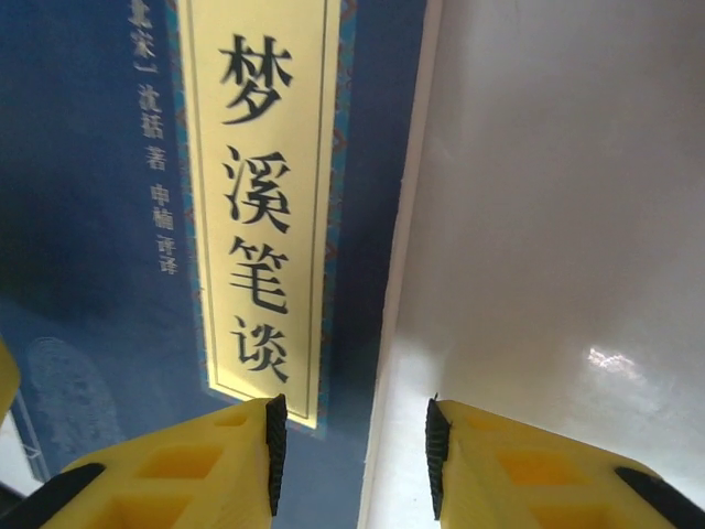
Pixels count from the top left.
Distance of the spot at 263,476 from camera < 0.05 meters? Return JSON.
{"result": false}
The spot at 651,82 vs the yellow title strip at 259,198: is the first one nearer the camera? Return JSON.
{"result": true}
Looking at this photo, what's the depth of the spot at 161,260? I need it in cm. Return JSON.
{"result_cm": 10.4}
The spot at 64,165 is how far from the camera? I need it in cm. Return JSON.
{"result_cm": 10.2}
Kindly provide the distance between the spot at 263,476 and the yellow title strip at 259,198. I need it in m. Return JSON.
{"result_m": 0.053}
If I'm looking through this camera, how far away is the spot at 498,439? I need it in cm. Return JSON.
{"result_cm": 7.2}
